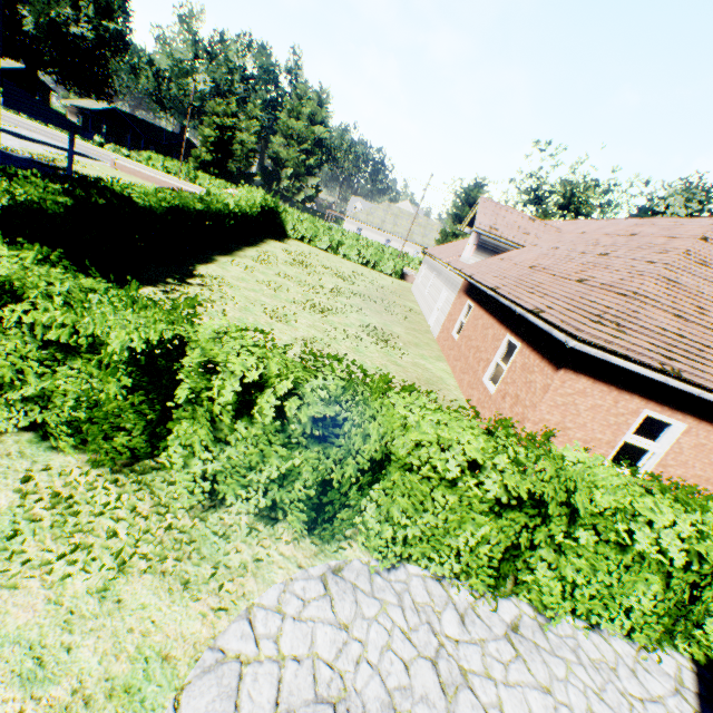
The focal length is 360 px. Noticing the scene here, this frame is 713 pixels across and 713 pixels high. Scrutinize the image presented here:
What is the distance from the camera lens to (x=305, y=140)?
245 feet

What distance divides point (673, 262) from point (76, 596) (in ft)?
42.3

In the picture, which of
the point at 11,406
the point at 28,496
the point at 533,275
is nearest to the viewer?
the point at 28,496

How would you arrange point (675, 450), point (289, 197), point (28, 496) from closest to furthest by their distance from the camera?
point (28, 496), point (675, 450), point (289, 197)

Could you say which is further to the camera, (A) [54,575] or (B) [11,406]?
(B) [11,406]

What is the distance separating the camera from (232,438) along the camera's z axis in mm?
4281

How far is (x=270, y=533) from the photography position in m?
4.65

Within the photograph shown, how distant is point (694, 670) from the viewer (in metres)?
5.15

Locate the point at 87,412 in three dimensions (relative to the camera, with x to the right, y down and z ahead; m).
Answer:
(-3.03, 0.63, 4.02)

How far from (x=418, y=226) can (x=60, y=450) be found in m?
61.3

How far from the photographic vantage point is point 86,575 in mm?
3547

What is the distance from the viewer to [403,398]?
4848 millimetres

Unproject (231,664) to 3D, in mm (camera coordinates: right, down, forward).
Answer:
(-1165, 2864, 3314)

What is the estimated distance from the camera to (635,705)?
4352mm

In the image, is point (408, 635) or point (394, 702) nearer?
point (394, 702)

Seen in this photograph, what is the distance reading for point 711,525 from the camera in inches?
181

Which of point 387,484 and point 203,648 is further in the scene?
point 387,484

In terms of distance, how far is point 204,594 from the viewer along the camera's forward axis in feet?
12.4

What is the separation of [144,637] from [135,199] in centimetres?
1227

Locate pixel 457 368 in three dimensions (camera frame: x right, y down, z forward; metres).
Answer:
(3.81, 0.44, 13.46)

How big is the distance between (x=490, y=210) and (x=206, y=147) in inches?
2197

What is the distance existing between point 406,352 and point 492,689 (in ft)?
35.7

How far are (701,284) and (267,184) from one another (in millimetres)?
80592
